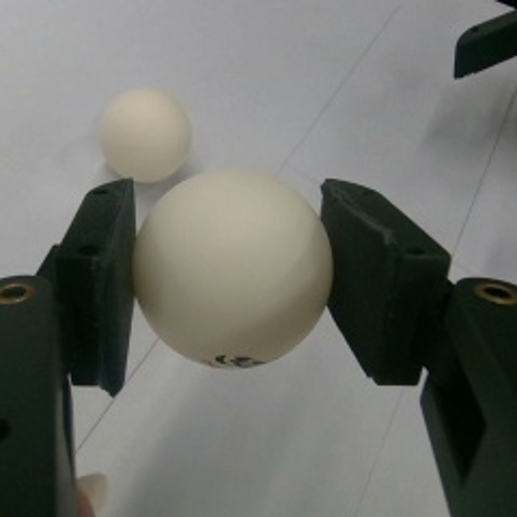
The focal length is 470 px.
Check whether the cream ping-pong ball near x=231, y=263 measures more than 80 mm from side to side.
No

